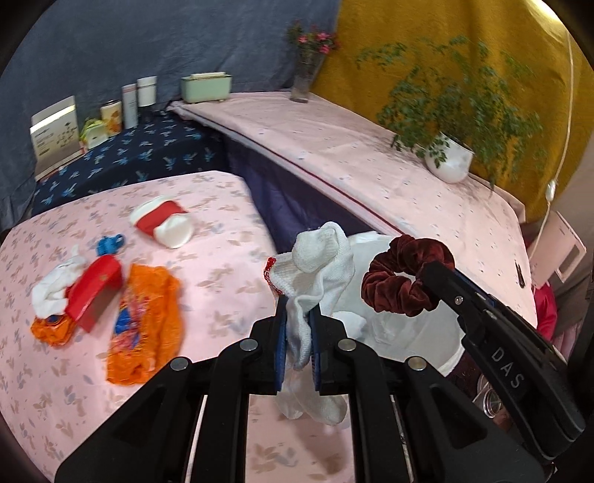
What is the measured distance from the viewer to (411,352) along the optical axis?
35.3cm

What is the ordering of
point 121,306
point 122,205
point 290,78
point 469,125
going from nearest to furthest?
point 121,306 → point 122,205 → point 469,125 → point 290,78

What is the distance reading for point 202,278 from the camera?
0.884 feet

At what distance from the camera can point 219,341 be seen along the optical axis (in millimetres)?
220

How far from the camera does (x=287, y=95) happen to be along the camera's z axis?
1.028 metres

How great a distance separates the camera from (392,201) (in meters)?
0.420

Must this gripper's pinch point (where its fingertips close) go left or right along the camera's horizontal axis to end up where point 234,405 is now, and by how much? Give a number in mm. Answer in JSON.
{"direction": "left", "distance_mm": 17}

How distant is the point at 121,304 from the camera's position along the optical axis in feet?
0.676

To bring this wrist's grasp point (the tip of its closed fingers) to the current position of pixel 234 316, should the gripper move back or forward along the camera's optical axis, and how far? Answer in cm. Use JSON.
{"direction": "forward", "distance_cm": 11.4}

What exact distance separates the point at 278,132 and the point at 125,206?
1.326 ft

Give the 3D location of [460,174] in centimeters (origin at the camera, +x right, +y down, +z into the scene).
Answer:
(51.1, -21.0, 56.4)

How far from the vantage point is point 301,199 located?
2.327 feet

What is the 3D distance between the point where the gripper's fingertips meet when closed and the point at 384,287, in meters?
0.065

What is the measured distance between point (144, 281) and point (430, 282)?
0.293 metres

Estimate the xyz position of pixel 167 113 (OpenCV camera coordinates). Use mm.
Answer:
(-574, -561, 768)

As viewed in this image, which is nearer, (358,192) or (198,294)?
(198,294)

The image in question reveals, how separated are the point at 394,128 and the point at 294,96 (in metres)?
0.611

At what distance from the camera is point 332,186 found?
0.437 m

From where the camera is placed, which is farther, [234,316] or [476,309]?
[234,316]

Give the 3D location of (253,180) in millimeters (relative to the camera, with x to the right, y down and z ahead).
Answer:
(-164, -223, 805)

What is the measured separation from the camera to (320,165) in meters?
0.453

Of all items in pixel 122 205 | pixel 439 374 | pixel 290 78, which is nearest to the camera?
pixel 439 374

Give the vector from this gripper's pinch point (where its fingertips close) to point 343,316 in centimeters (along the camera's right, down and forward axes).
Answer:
(9.2, 11.6, 30.5)

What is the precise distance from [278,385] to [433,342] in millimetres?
365

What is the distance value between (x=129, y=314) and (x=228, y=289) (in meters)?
0.132

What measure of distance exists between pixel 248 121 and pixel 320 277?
2.031ft

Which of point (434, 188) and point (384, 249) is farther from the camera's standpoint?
point (434, 188)
